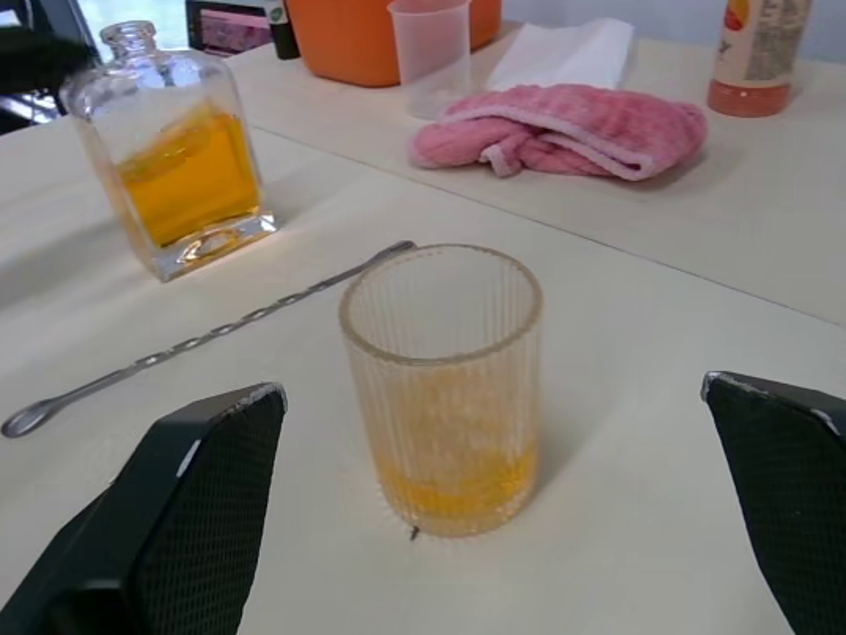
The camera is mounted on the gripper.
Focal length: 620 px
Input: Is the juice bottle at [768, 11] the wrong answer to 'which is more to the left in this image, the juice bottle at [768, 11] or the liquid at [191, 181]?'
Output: Yes.
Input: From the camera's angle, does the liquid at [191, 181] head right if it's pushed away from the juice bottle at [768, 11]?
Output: No.
